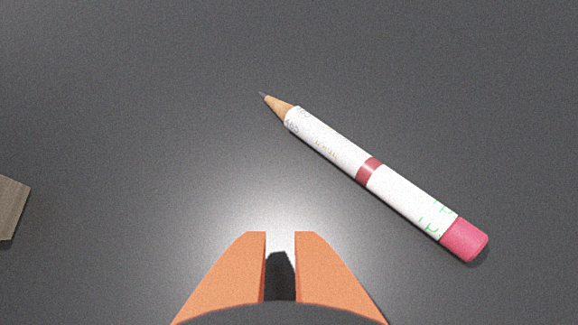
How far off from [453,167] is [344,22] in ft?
0.338

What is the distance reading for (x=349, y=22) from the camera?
0.594ft

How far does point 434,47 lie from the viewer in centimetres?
16.1

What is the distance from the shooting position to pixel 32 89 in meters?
0.209

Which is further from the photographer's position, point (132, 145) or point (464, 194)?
point (132, 145)

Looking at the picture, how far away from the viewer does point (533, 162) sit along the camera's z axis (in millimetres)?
125

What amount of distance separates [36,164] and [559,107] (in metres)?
0.256

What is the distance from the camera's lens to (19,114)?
20.0 centimetres

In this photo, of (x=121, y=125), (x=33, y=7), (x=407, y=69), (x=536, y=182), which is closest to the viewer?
(x=536, y=182)

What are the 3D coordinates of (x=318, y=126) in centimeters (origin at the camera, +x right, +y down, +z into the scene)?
(1.3, -1.5, 13.8)

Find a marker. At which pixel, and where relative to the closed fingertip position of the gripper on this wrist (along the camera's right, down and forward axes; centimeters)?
(383, 181), offset (3.9, -2.0, 0.4)

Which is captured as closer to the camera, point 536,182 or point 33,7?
point 536,182

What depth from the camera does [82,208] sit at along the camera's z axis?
156mm

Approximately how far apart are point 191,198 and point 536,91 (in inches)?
6.24

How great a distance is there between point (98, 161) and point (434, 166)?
0.164 meters

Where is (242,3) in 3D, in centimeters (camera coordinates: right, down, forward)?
(-3.0, -10.4, 20.9)

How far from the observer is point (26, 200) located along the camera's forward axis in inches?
6.51

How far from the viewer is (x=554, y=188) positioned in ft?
0.389
